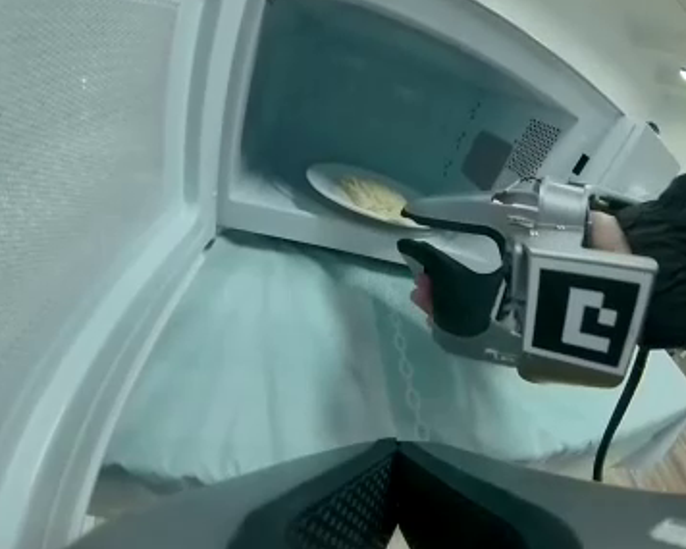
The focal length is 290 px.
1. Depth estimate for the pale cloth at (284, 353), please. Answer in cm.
That's 19.8 cm.
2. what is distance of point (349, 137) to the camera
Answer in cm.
I'd estimate 42.6 cm.
